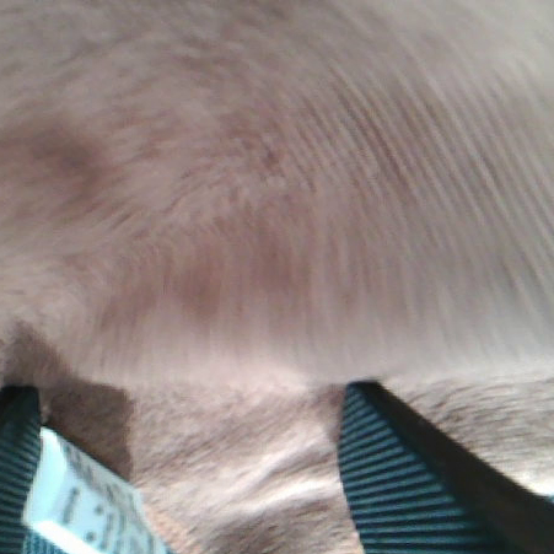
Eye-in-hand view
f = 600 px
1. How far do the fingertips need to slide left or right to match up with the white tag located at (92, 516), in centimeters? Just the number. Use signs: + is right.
-1.8
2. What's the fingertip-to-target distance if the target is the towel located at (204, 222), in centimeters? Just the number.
4.4
